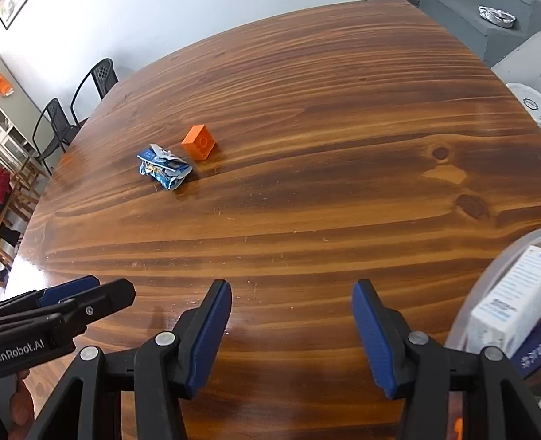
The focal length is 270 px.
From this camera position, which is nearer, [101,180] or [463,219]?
[463,219]

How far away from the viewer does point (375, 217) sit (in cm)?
20.5

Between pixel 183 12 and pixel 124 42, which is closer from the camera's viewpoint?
pixel 183 12

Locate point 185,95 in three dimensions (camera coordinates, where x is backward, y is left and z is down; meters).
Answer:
(-0.449, 0.160, -0.228)

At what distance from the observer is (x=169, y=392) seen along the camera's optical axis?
57 millimetres

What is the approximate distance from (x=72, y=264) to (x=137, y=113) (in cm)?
33.8

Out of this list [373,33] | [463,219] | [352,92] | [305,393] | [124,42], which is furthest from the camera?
[124,42]

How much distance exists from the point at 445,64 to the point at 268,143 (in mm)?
284

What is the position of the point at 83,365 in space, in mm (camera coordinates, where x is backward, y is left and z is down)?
(-59, 57, 43)

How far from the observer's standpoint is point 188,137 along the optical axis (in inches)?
11.81

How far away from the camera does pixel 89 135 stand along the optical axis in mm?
565

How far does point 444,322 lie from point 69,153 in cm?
81.8

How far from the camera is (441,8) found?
3.033 feet

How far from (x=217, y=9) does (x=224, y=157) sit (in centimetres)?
180.3

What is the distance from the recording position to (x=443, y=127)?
0.227 meters

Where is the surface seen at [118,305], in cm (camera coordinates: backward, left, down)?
(-14.6, 9.6, 5.3)

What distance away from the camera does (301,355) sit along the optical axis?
16.9 cm

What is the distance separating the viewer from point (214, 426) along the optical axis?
157 millimetres

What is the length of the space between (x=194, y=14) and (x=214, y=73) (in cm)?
159.5

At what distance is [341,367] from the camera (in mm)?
156

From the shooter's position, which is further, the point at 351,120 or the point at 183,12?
the point at 183,12

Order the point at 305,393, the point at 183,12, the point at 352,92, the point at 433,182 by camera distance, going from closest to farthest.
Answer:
the point at 305,393 → the point at 433,182 → the point at 352,92 → the point at 183,12

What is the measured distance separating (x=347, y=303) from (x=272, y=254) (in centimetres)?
7.2
